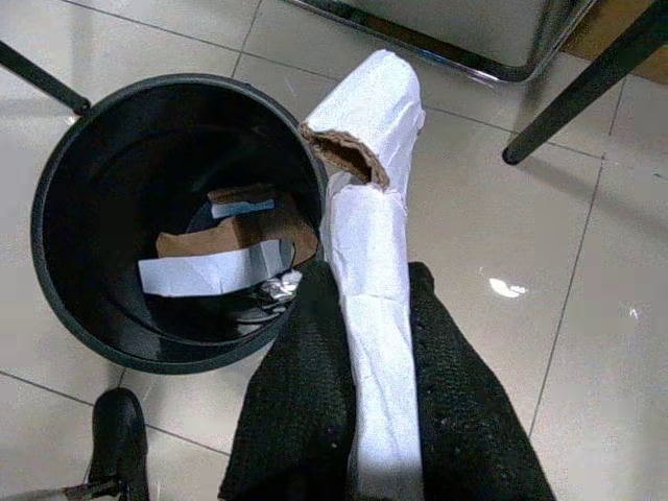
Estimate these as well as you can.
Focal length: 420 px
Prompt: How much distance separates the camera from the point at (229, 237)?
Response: Looks like 55.0 cm.

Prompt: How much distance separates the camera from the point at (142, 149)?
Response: Looks like 44.4 cm.

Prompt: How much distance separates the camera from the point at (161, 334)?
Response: Looks like 43.2 cm.

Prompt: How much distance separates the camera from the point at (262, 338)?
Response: Looks like 35.5 cm.

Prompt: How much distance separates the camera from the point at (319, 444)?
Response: Looks like 5.6 cm.

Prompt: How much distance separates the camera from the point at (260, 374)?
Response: Looks like 6.3 cm.

